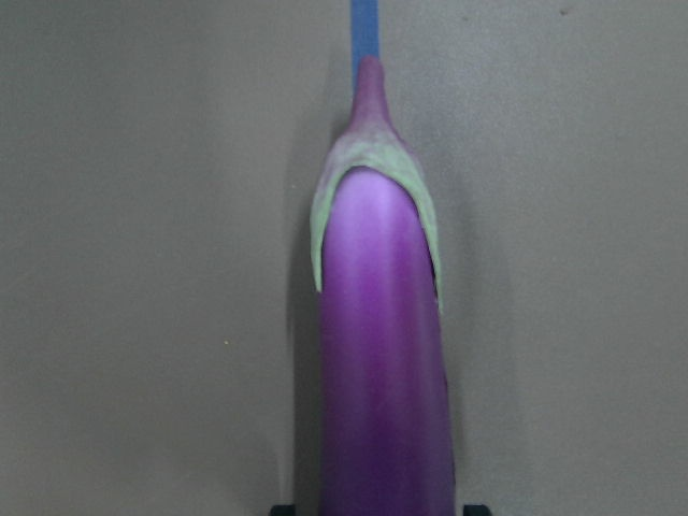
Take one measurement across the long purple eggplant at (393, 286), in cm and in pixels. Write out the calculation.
Actual size ≈ 3.6 cm
Edge pixels: (318, 289), (440, 285)
Size in pixels = √((440 - 318)² + (289 - 285)²) = 122 px
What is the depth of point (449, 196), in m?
0.176
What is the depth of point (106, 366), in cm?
16.8
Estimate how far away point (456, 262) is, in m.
0.174
